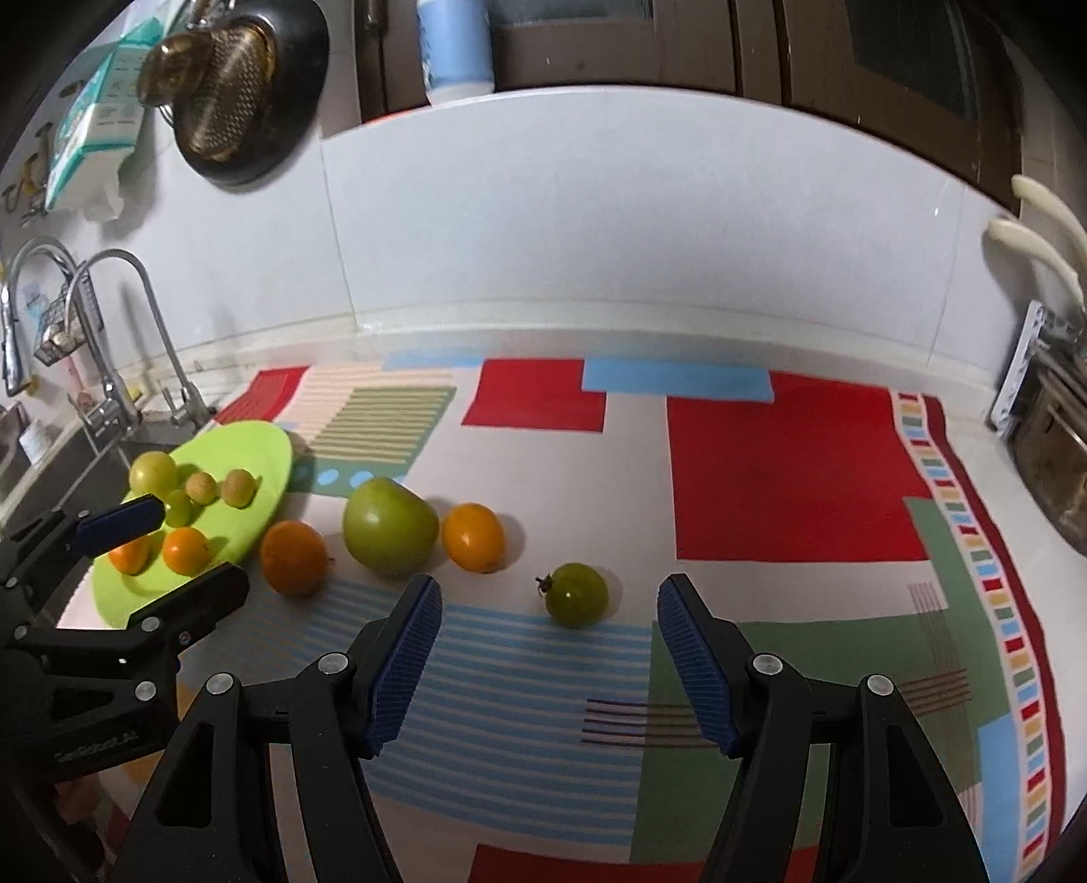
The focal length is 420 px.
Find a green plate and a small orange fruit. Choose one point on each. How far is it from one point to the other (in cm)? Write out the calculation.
Green plate: at (255, 445), depth ≈ 28.9 cm
Small orange fruit: at (473, 538), depth ≈ 19.7 cm
Offset across the image ≈ 21.7 cm
Depth offset = 28.9 - 19.7 = 9.2 cm
Distance = √(offset across the image² + depth offset²) = √(21.7² + 9.2²) = 23.6 cm
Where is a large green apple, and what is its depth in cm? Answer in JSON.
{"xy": [390, 528], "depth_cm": 18.3}
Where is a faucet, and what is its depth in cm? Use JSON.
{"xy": [190, 409], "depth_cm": 36.0}
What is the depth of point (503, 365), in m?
0.353
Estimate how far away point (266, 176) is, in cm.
27.3
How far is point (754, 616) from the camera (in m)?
0.177
